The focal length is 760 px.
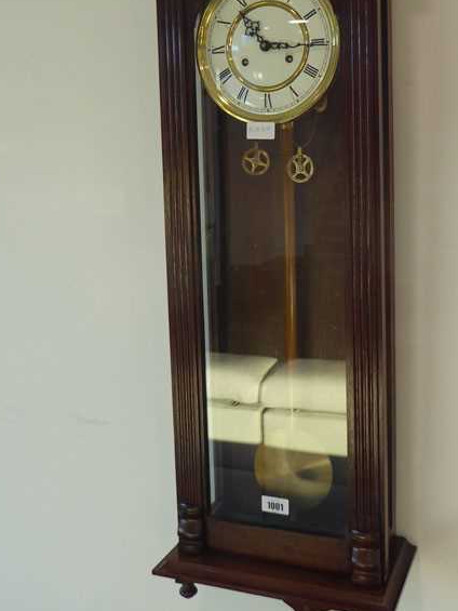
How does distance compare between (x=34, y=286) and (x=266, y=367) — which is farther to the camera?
(x=34, y=286)

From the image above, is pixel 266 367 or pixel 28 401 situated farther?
pixel 28 401

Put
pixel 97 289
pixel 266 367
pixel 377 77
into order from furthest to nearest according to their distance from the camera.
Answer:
pixel 97 289 → pixel 266 367 → pixel 377 77

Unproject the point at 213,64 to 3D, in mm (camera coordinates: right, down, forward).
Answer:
(-23, -338, 1045)

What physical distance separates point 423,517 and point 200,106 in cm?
71

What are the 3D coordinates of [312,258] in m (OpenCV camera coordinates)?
(0.12, -0.07, 1.08)

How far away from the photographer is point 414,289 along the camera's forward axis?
1134mm

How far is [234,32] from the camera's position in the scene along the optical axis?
1.02 meters

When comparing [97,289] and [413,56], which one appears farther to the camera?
[97,289]

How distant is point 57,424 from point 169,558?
36 centimetres

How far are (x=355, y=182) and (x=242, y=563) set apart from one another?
58 centimetres

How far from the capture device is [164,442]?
4.44 feet

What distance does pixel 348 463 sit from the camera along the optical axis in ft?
3.55

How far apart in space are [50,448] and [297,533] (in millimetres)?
535

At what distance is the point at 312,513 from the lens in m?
1.13

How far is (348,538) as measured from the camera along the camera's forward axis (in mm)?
1101

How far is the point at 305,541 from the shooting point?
44.3 inches

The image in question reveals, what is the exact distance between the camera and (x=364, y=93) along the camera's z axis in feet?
3.15

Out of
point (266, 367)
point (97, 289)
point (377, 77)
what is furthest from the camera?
point (97, 289)

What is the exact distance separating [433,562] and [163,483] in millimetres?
467

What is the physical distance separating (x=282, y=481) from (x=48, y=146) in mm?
694

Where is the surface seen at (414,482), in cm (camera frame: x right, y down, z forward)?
(28, 27, 119)

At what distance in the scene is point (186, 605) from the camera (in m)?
1.39
